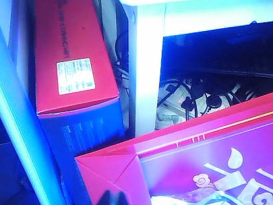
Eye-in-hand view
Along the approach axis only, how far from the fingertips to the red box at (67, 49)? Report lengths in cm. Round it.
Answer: 38 cm
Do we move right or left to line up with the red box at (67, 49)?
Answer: left
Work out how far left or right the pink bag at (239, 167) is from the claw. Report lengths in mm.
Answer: 161 mm to the right
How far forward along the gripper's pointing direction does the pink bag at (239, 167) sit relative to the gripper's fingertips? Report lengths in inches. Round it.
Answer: 12 in
